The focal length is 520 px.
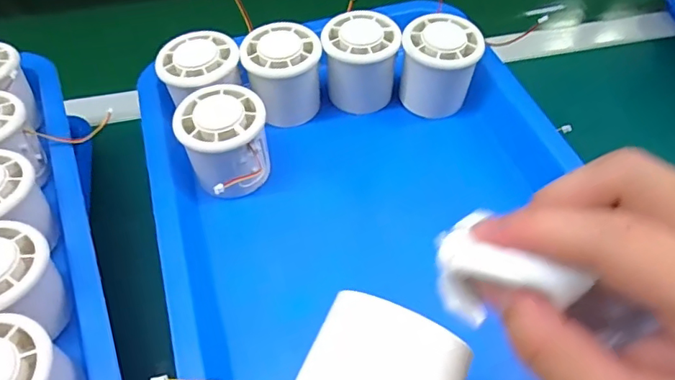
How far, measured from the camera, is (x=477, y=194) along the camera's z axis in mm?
352

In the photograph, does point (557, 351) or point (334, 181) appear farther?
point (334, 181)

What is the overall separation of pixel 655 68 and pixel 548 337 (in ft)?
1.630

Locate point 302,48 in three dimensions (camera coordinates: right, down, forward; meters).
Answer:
(-0.024, -0.099, 0.364)

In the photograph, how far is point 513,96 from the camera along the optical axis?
371 mm

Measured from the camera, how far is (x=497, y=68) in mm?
384

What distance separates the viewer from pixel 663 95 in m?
0.523

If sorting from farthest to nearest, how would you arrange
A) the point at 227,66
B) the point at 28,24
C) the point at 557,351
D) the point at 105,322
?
the point at 28,24, the point at 227,66, the point at 105,322, the point at 557,351

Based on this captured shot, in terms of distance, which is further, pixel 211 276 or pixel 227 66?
pixel 227 66

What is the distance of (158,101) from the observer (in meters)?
0.373

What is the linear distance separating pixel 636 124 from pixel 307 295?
414mm

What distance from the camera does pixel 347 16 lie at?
386mm

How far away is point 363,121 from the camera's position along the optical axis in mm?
403

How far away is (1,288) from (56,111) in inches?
6.16

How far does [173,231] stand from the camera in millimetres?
306

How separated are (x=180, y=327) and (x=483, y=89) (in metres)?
0.265

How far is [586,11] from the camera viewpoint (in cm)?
100.2

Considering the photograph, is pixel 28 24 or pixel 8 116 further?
pixel 28 24

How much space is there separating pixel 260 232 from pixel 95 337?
11.7 centimetres

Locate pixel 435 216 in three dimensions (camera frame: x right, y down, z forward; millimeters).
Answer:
(67, 19, 356)

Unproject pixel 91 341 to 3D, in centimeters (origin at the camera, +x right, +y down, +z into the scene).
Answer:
(-12.9, 8.0, 27.3)

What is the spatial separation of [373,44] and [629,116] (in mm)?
339

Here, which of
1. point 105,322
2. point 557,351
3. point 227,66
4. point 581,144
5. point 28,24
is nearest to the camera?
point 557,351
